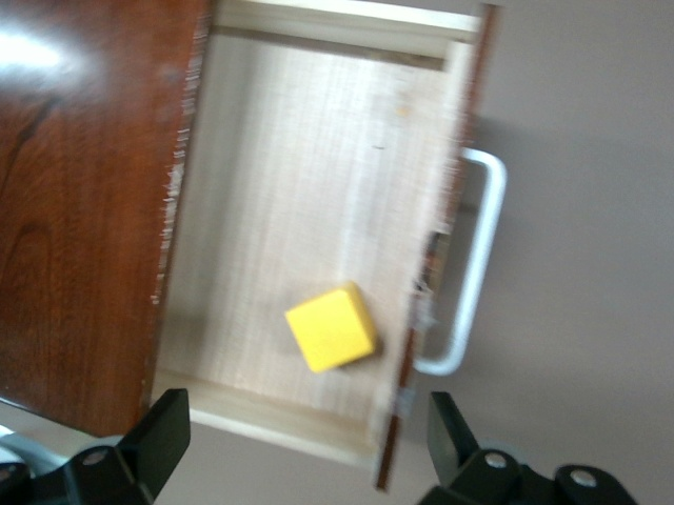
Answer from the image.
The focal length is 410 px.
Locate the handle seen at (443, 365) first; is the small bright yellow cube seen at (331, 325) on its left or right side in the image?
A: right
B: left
B: left
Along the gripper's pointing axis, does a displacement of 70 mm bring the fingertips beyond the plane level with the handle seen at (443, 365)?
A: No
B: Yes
A: No
